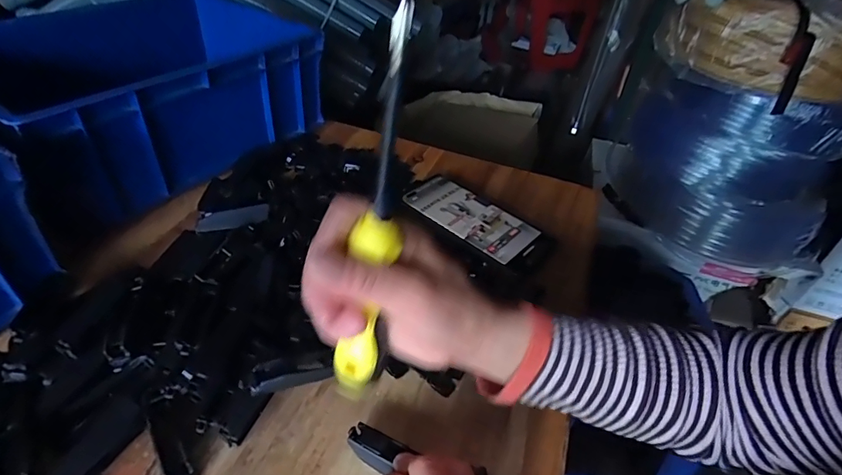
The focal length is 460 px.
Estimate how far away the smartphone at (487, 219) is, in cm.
49.0
